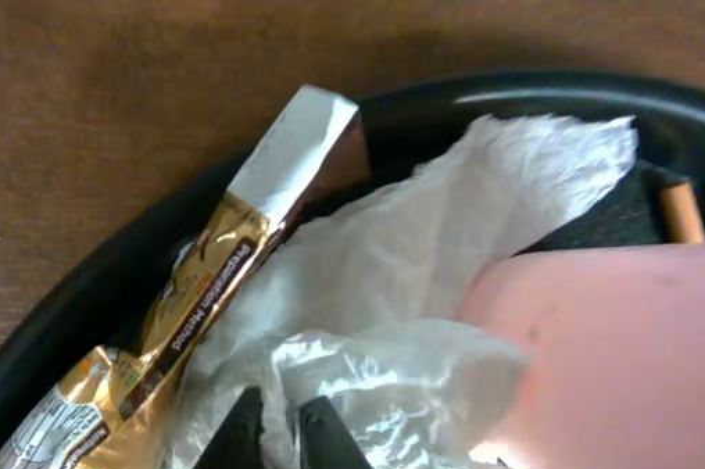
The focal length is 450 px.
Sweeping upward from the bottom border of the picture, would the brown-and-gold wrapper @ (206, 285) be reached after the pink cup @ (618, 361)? yes
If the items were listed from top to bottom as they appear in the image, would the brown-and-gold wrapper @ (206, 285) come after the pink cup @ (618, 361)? no
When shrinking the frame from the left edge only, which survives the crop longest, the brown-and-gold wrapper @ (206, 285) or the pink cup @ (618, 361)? the pink cup
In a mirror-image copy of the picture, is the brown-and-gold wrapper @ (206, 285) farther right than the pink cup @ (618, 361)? yes
